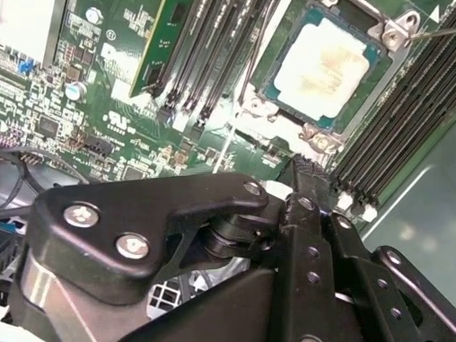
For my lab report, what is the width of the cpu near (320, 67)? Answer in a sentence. My estimate is 5cm.
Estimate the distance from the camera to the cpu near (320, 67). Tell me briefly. Roughly 20cm.
